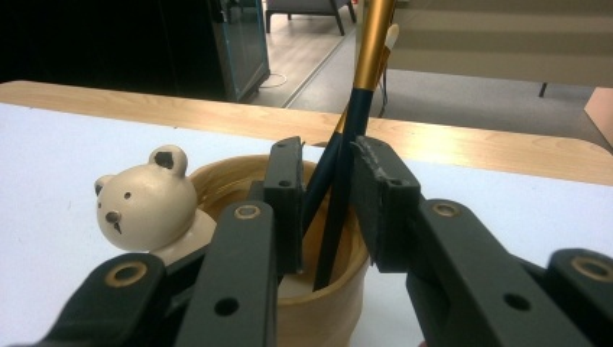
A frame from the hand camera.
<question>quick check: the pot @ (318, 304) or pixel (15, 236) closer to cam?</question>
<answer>That would be the pot @ (318, 304).</answer>
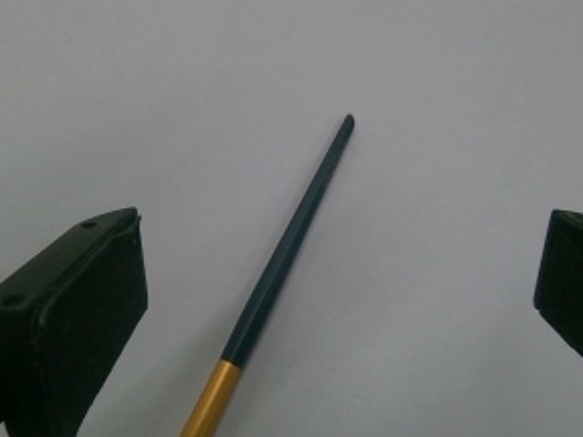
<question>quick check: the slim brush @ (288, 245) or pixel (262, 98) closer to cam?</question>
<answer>That would be the slim brush @ (288, 245).</answer>
